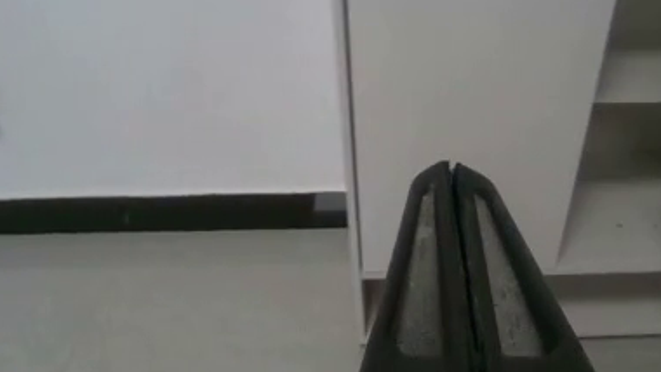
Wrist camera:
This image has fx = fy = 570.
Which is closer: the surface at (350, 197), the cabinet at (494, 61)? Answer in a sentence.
The cabinet at (494, 61) is nearer.
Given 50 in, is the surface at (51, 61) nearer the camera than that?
yes
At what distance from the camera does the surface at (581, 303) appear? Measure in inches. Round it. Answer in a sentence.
I'd estimate 35 in.
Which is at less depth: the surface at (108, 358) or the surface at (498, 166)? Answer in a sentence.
The surface at (498, 166) sits closer.
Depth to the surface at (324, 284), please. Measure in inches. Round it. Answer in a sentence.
The depth is 38 in.
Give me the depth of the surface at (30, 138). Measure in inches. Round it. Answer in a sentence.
It's about 40 in away.
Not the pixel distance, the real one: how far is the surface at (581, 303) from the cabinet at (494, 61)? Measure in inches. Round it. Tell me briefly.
About 20 in, straight-line.
